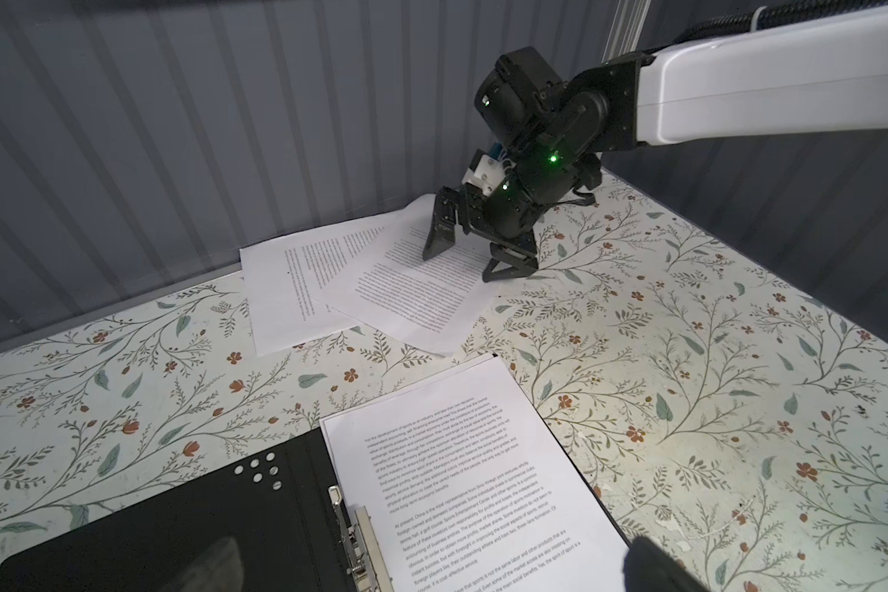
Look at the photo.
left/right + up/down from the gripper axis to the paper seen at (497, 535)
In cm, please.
Shift 6.2 centimeters right and 21.2 centimeters down.
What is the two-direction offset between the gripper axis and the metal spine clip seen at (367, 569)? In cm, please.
Shift 5.0 centimeters left and 21.8 centimeters down.
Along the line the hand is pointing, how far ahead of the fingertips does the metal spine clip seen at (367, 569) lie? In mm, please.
Around 147 millimeters to go.
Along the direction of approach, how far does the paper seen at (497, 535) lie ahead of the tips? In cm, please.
Around 17.1 centimeters to go.
